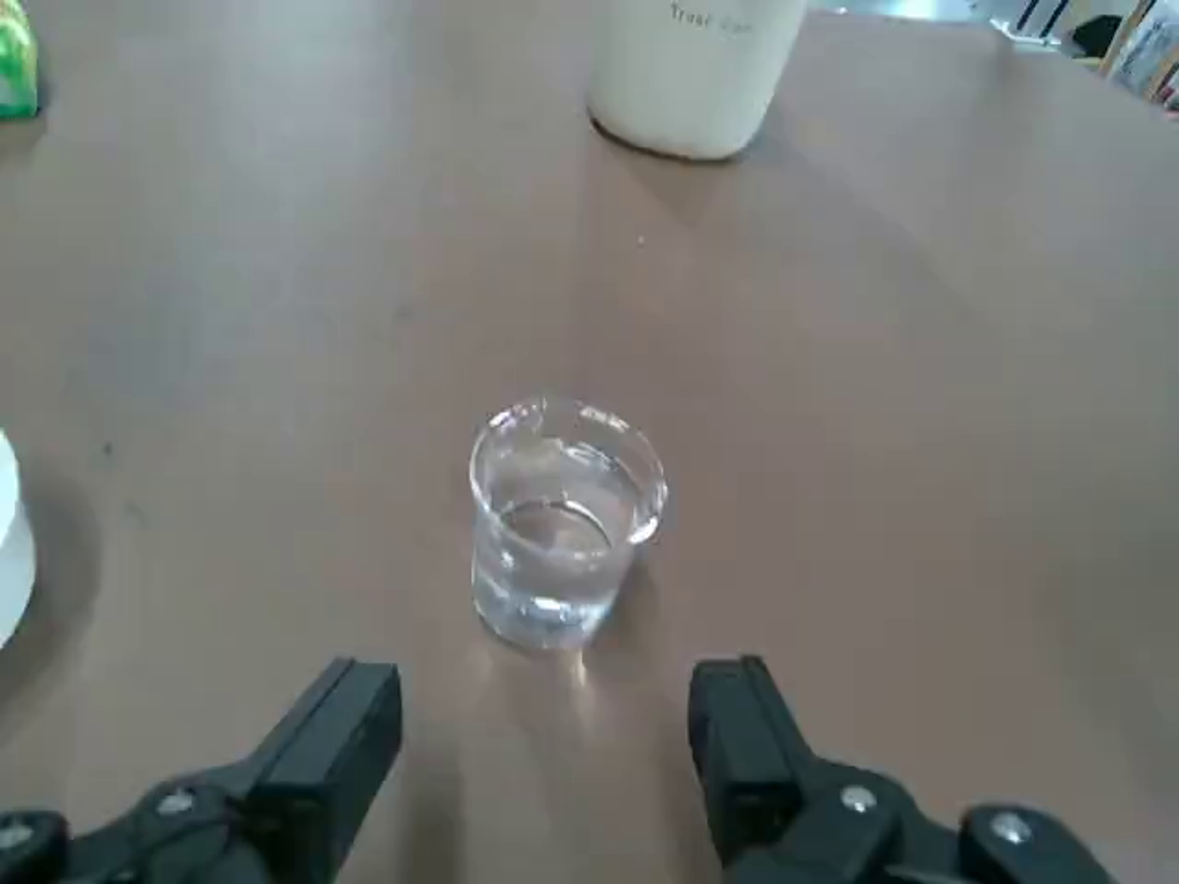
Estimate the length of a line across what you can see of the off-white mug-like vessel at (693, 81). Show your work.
True size: about 12.2 cm
Edge pixels: (590, 81), (778, 81)
Apparent size = 778 - 590 = 188 px
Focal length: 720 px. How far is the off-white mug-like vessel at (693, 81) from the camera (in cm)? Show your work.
Distance = focal length * true size / apparent size = 720 * 12.2 / 188 = 46.7 cm
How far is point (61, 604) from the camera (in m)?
0.232
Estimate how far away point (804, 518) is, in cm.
30.9
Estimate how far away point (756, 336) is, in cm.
38.3
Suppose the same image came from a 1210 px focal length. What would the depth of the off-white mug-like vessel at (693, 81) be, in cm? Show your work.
Distance = focal length * true size / apparent size = 1210 * 12.2 / 188 = 78.5 cm
